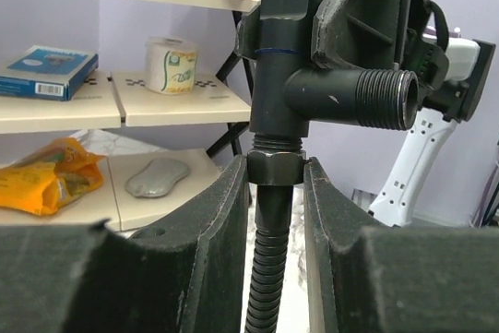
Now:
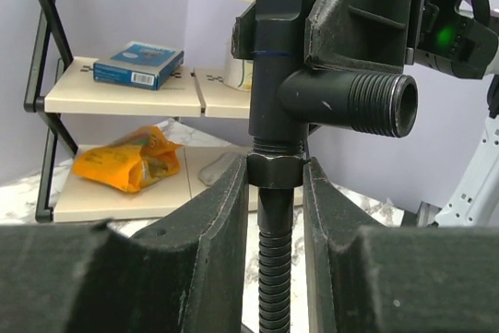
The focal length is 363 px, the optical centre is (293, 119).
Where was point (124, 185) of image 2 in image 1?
[38, 208]
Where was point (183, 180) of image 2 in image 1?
[108, 194]
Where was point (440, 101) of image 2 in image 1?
hidden
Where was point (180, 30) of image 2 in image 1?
[92, 30]
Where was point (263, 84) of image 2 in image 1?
moved
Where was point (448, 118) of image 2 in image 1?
hidden
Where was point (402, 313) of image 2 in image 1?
on the gripper
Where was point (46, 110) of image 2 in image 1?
out of view
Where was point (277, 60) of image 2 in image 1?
moved
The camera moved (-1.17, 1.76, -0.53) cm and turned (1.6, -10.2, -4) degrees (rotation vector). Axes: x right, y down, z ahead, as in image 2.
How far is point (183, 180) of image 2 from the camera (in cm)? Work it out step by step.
Match in image 1: (108, 194)
Lens distortion: small
Without the rotation = (108, 194) rotated by (-1.6, 10.2, 4) degrees = (178, 189)
Parallax in y = 189 - 180 = 9 px, too small to triangulate
Estimated depth ≈ 75.8 cm
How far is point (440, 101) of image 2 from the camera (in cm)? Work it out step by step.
Match in image 1: hidden, so can't triangulate
Estimated depth ≈ 80.8 cm
